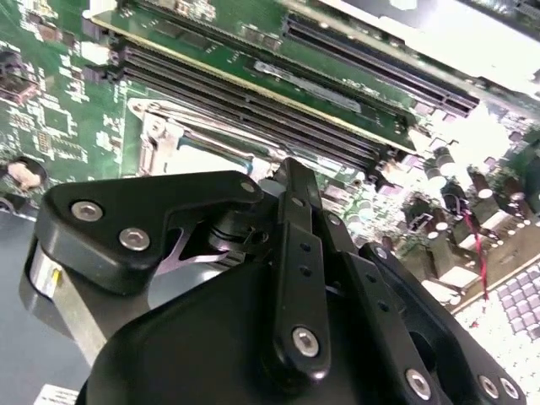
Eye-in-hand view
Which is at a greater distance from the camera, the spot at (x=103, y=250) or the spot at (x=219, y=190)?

The spot at (x=219, y=190)

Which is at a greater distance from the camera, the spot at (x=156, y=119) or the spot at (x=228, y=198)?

The spot at (x=156, y=119)

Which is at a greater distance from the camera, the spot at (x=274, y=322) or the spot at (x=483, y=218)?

The spot at (x=483, y=218)

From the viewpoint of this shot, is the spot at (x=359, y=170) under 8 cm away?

No

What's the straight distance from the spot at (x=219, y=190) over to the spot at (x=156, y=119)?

9 cm

